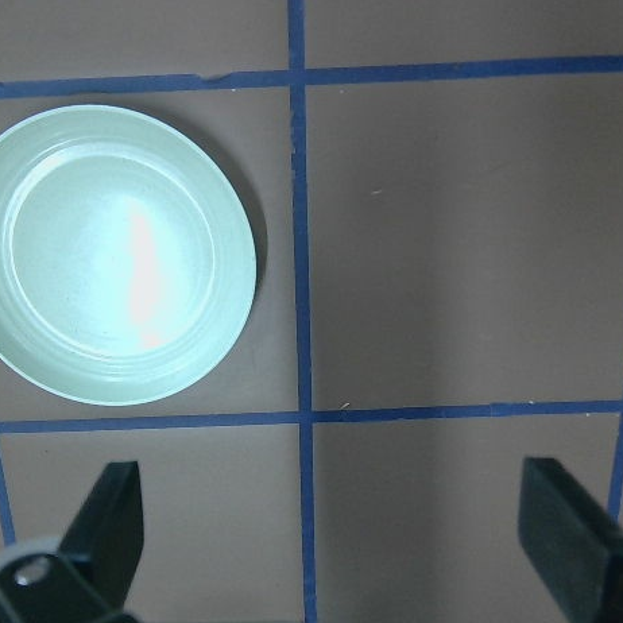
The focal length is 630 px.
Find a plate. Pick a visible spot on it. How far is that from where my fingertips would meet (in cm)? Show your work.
Where the fingertips would meet: pixel (330, 471), depth ≈ 15.9 cm
Plate: pixel (104, 254), depth ≈ 42.8 cm
Ahead = object depth − fingertip depth = 42.8 − 15.9 = 26.9 cm
Right of the fingertips ≈ -13.4 cm
Down from the fingertips ≈ -8.3 cm
Distance = √(ahead² + right² + down²) = √(26.9² + (-13.4)² + (-8.3)²) = 31.2 cm
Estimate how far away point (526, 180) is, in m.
0.42
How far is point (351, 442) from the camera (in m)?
0.48
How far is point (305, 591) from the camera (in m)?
0.52
